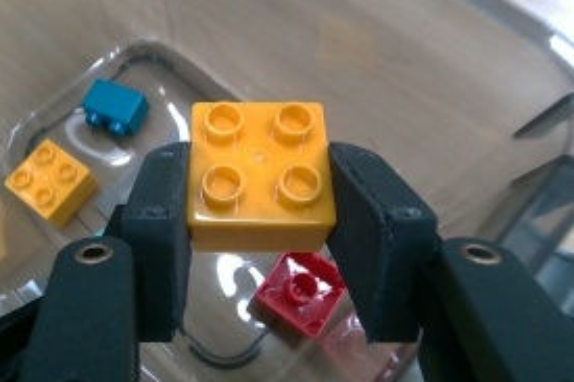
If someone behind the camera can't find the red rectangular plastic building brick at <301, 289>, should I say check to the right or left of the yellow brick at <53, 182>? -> right
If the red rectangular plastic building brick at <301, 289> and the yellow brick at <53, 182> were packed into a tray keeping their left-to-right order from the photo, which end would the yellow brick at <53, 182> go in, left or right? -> left
